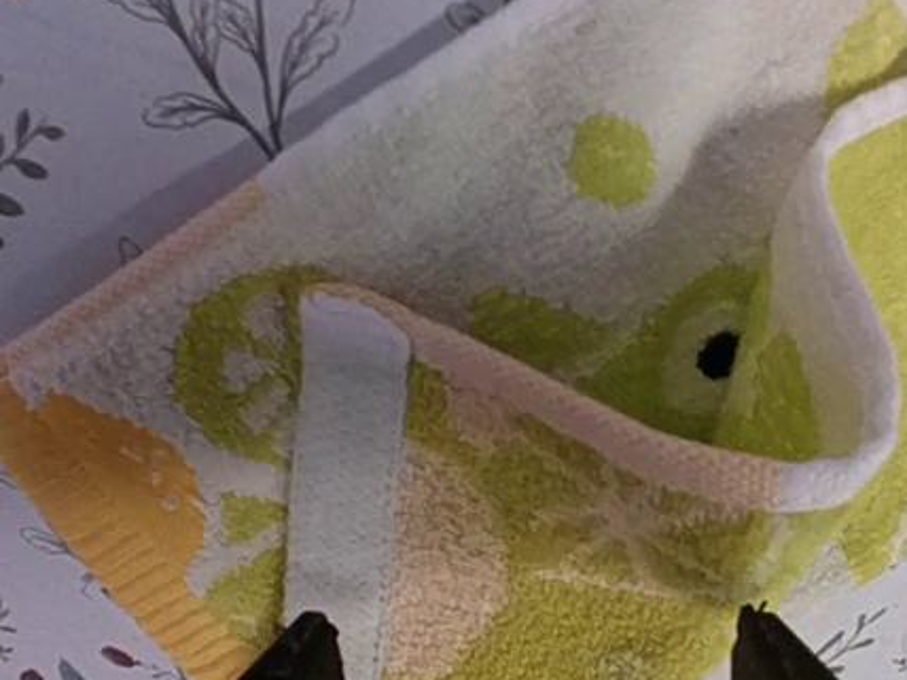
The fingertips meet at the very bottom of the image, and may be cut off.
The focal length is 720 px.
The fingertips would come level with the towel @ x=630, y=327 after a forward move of 0.04 metres.
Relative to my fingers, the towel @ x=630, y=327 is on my right.
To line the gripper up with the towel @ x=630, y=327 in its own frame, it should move 0.01 metres to the right and 0.03 metres up.
